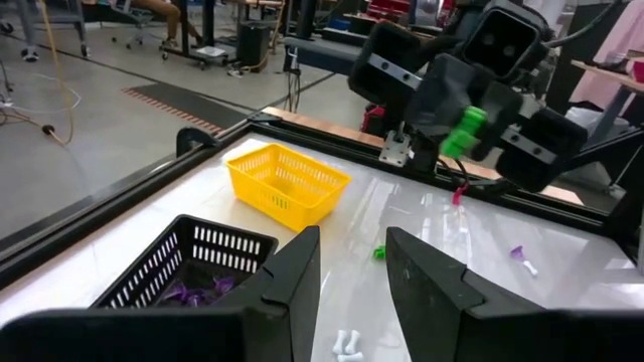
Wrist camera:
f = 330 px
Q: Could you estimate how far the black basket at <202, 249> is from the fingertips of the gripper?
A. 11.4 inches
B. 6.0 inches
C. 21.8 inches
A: A. 11.4 inches
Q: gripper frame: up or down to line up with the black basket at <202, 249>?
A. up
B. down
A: B. down
